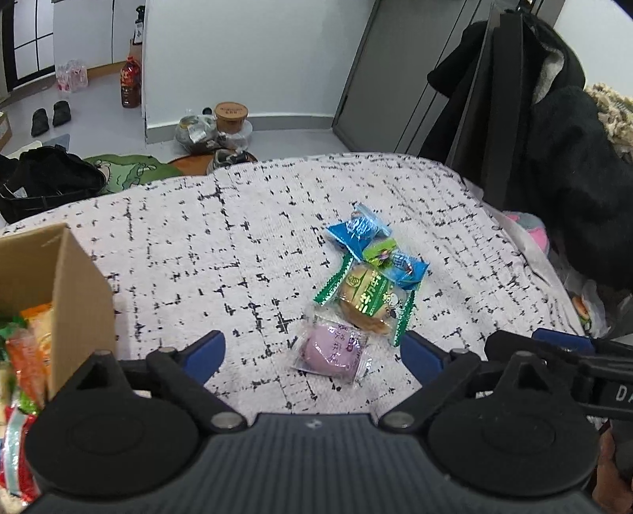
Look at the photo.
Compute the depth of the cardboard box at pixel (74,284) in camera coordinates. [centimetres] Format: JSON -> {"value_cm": 12.9}
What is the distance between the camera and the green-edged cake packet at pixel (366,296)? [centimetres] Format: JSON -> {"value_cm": 24.2}
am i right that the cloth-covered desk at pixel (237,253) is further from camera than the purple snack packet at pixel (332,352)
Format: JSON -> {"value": true}
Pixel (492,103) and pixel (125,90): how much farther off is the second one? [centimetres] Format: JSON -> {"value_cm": 73.1}
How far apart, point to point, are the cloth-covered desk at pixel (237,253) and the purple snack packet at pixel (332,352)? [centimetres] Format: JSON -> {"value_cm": 12.7}
